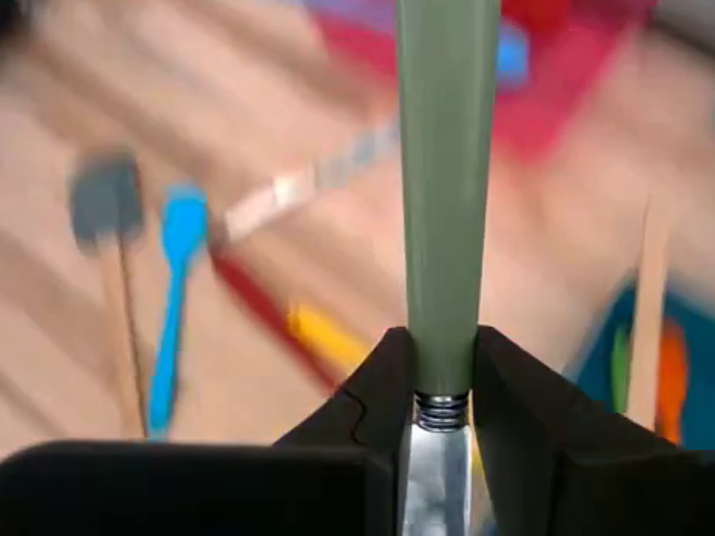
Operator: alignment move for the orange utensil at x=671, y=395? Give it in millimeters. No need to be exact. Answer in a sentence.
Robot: Adjust 185 mm right and 158 mm down.
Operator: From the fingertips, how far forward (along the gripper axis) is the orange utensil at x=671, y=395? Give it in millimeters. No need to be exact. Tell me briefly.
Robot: About 202 mm along the axis.
